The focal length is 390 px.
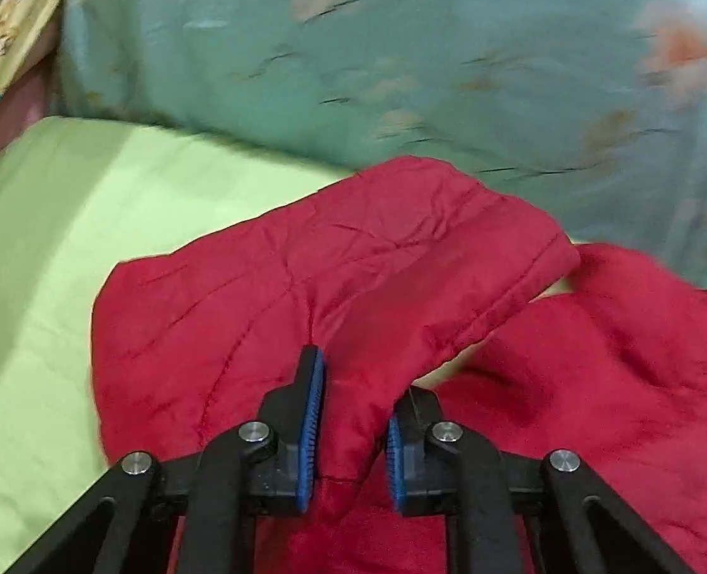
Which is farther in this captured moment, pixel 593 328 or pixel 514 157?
pixel 514 157

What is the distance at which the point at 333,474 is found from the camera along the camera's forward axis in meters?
0.088

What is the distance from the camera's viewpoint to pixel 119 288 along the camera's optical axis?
0.608ft

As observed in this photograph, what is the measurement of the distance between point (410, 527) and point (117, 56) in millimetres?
437

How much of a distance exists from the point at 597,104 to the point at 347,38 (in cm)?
20.6

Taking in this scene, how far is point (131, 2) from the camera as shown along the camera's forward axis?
0.234 m

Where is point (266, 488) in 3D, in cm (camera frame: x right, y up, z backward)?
(-1.7, -4.0, -6.9)

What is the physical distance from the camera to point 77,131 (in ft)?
1.003

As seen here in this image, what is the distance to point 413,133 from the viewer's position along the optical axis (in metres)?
0.301

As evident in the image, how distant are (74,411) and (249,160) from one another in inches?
9.86

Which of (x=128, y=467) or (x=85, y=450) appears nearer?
(x=128, y=467)

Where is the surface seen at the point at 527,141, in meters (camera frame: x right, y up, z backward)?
(0.143, 0.117, -0.280)

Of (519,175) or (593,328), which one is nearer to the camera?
(593,328)

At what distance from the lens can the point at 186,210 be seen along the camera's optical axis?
28.5cm

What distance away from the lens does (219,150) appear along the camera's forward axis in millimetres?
326

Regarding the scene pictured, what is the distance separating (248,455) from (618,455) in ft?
0.770

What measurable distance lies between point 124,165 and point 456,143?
0.294 meters

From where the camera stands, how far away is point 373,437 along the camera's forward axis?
93 mm

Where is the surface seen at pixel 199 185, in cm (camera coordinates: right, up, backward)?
(-12.9, 8.3, -30.0)

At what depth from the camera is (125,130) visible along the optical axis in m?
0.319

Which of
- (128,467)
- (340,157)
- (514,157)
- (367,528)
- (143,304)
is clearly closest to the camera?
(128,467)

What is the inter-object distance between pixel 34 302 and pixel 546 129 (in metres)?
0.420

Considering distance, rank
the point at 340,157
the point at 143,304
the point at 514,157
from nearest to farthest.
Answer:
the point at 143,304, the point at 514,157, the point at 340,157
